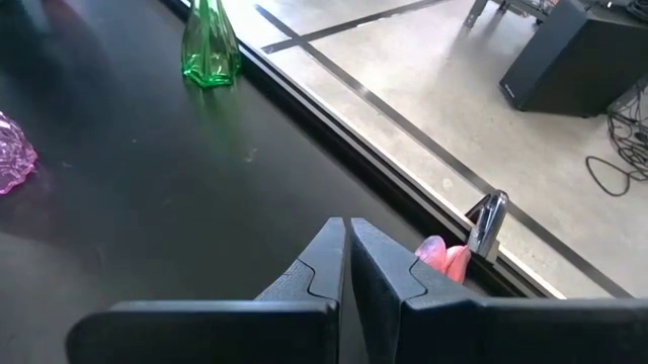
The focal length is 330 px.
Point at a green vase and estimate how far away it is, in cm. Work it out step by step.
Location: (211, 46)
Opposite edges: (181, 44), (237, 44)
Apparent size = 237 − 181 = 56 px
True size ≈ 5.6 cm
Depth = focal length × true size ÷ apparent size = 330 × 5.6 ÷ 56 = 33.0 cm
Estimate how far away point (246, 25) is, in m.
1.961
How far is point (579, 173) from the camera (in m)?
1.705
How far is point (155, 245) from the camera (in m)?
0.241
